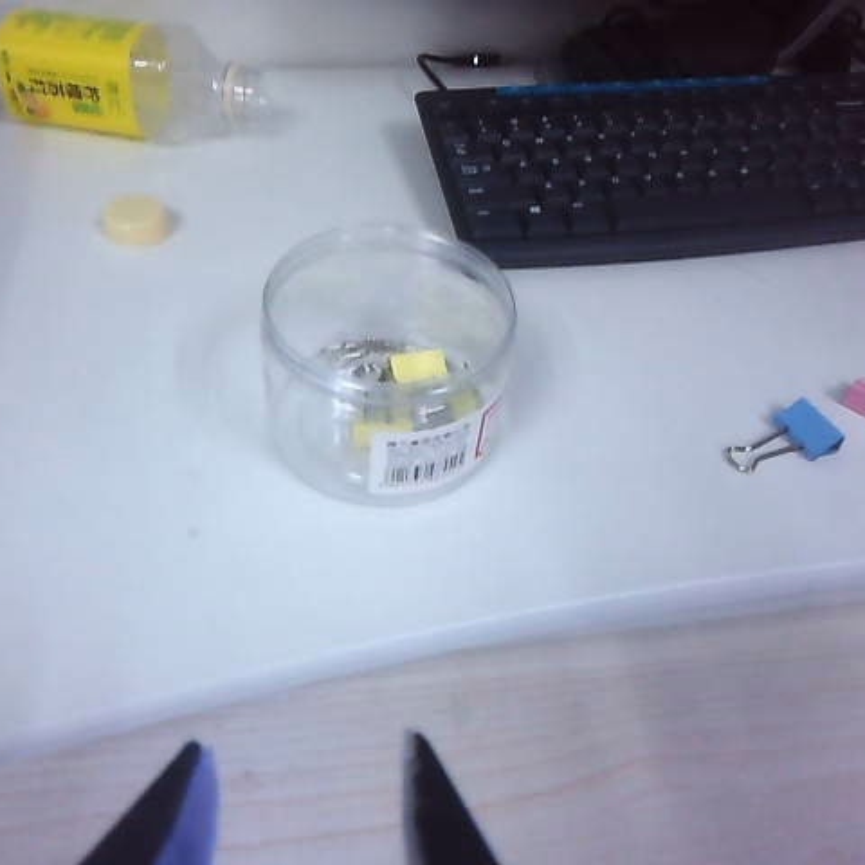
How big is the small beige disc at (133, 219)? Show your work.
Real size ~ 3.2 cm
Opposite edges: (103, 219), (168, 219)
Apparent size = 168 - 103 = 65 px
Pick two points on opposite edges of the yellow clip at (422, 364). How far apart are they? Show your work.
Real size ~ 2.6 cm
Opposite edges: (391, 369), (446, 362)
Apparent size = sqrt((446 - 391)**2 + (369 - 362)**2) = 55 px
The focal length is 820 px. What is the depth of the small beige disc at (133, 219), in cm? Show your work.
Depth = focal length * real size / apparent size = 820 * 3.2 / 65 = 40.4 cm
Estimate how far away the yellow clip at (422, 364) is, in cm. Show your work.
Depth = focal length * real size / apparent size = 820 * 2.6 / 55 = 38.8 cm
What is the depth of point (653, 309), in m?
0.409
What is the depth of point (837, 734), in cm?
32.8
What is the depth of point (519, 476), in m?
0.336
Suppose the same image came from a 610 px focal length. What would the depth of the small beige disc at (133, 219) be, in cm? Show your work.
Depth = focal length * real size / apparent size = 610 * 3.2 / 65 = 30.0 cm
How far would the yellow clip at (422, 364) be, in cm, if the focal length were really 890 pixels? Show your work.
Depth = focal length * real size / apparent size = 890 * 2.6 / 55 = 42.1 cm
